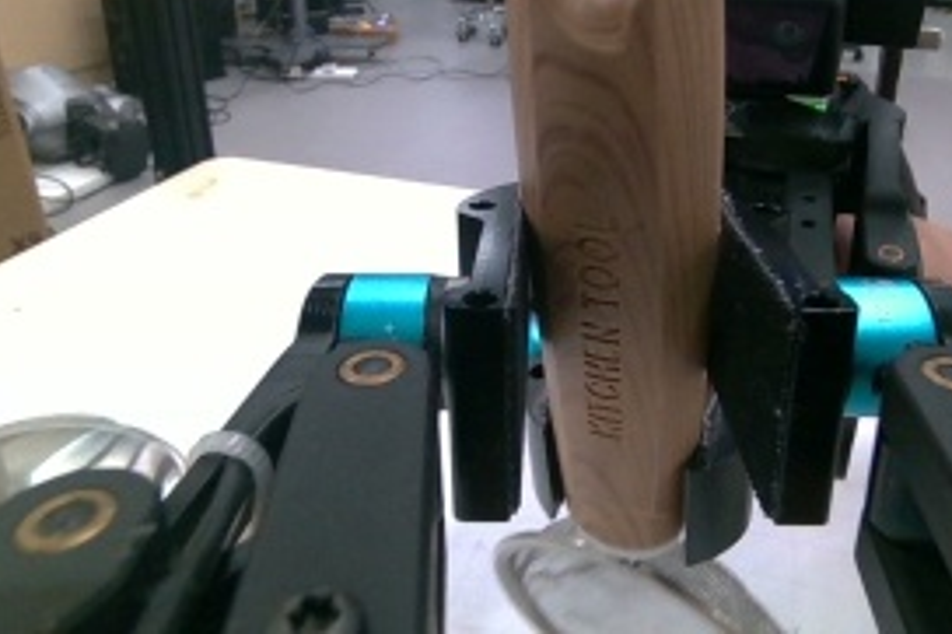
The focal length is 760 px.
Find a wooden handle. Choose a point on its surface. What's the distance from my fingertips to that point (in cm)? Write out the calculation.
Where the fingertips would meet: pixel (607, 263), depth ≈ 11.4 cm
Wooden handle: pixel (617, 36), depth ≈ 8.1 cm
Ahead = object depth - fingertip depth = 8.1 - 11.4 = -3.3 cm
Right of the fingertips ≈ -0.2 cm
Down from the fingertips ≈ -2.6 cm
Total distance = sqrt(ahead^2 + right^2 + down^2) = sqrt((-3.3)^2 + (-0.2)^2 + (-2.6)^2) = 4.2 cm
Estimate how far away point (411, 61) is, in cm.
365.7
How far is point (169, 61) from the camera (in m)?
1.281
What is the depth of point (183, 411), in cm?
36.2
